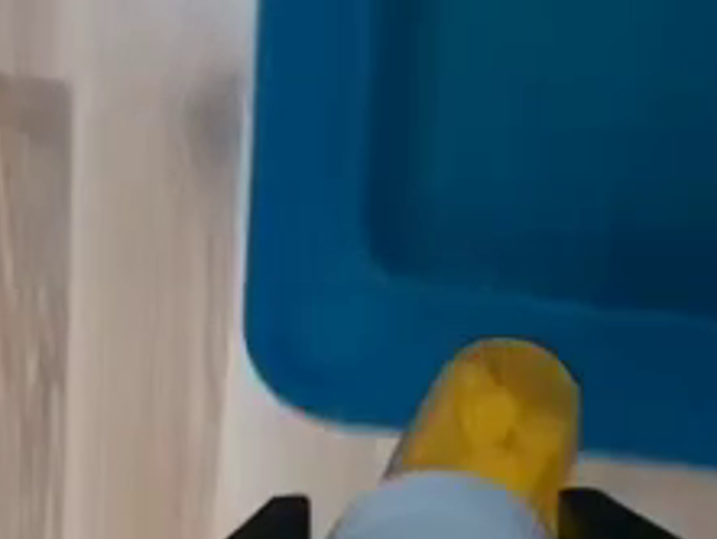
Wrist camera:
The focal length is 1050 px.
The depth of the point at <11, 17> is 26.1cm.
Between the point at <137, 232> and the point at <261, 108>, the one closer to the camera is the point at <261, 108>.
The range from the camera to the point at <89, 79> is 26.3cm.
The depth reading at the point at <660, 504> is 26.7cm.
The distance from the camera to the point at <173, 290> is 27.4cm.
